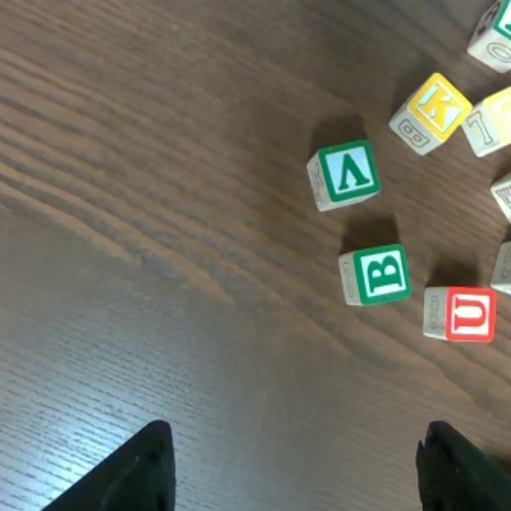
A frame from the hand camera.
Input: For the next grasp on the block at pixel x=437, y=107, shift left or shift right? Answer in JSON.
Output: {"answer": "right"}
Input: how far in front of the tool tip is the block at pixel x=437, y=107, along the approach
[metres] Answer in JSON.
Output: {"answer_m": 0.223}
